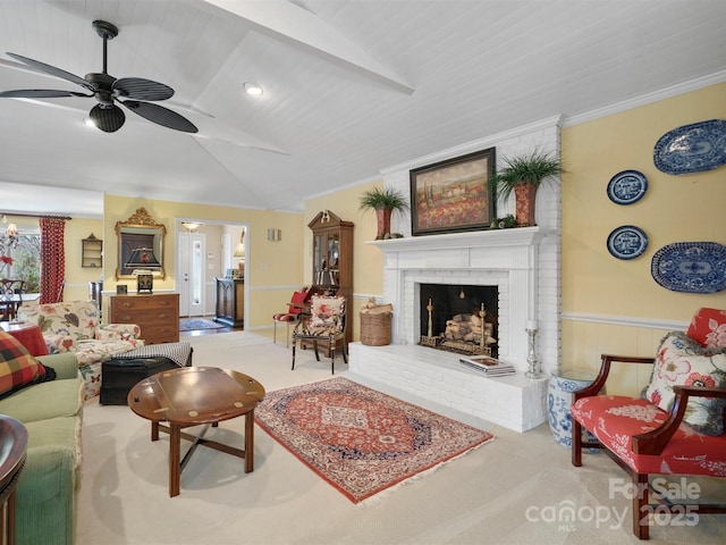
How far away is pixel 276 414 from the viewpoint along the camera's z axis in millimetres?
3104

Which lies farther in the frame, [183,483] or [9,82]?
[9,82]

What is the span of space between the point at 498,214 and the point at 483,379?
5.16 feet

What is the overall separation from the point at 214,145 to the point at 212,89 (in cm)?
155

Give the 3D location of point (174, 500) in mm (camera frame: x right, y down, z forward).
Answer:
(-1029, 1239, 1990)

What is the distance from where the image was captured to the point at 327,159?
4969mm

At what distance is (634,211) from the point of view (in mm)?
2773

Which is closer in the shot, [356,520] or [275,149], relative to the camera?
[356,520]

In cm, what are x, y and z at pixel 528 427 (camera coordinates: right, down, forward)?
(130, 122, 288)

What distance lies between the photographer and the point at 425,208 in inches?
168

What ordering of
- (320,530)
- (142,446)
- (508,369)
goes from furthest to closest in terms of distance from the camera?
(508,369) > (142,446) > (320,530)

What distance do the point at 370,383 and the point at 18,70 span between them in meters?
4.74

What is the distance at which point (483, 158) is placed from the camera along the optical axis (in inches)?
144

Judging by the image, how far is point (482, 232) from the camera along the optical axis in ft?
11.1

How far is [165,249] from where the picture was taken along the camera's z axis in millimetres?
6586

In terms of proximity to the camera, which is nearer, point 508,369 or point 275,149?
point 508,369

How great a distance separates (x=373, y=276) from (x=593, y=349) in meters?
2.87

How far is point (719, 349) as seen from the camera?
205 cm

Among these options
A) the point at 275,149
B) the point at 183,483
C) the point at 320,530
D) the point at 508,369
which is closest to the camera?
the point at 320,530

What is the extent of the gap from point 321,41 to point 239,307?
248 inches

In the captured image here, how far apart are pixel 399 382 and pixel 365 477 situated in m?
1.74

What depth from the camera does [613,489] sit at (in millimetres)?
2109

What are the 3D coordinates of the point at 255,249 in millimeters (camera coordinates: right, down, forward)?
(-2219, -481, 7566)
